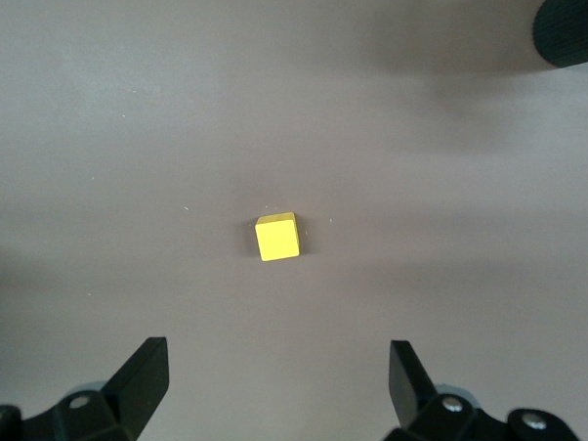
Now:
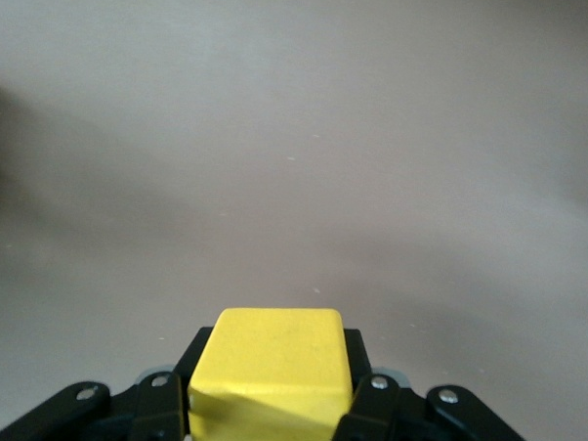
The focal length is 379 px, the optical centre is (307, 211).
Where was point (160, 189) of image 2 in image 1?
[36, 180]
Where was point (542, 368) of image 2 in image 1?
[370, 202]
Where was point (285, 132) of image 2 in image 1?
[109, 99]
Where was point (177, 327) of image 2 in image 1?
[96, 282]
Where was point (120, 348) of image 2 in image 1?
[61, 318]
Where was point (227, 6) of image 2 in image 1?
[21, 19]
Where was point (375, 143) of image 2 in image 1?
[177, 82]
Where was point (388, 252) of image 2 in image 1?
[222, 160]
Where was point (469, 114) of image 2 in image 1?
[233, 35]
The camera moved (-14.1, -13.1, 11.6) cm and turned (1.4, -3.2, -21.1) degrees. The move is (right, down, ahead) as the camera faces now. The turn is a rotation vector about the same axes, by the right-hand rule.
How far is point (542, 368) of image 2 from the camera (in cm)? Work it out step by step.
In image 1: (370, 202)
Lens distortion: small
Corrected for the turn = (370, 202) rotated by (-1.4, 3.2, 21.1) degrees = (389, 238)
Parallax in x = 389 - 542 = -153 px
Pixels from centre = 389 - 307 = 82 px
Depth = (focal length * move right - pixels from centre * move ahead) / parallax = (379 * (-14.1) - 82 * 11.6) / (-153) = (-5343.9 - 951.2) / (-153) = -6295.1 / (-153) = 41.1 cm
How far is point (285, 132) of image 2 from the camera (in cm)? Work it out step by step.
In image 1: (109, 99)
Lens distortion: small
Corrected for the turn = (109, 99) rotated by (-1.4, 3.2, 21.1) degrees = (186, 54)
Parallax in x = 186 - 285 = -99 px
Pixels from centre = 186 - 307 = -121 px
Depth = (focal length * move right - pixels from centre * move ahead) / parallax = (379 * (-14.1) - (-121) * 11.6) / (-99) = (-5343.9 - (-1403.6)) / (-99) = -3940.3 / (-99) = 39.8 cm
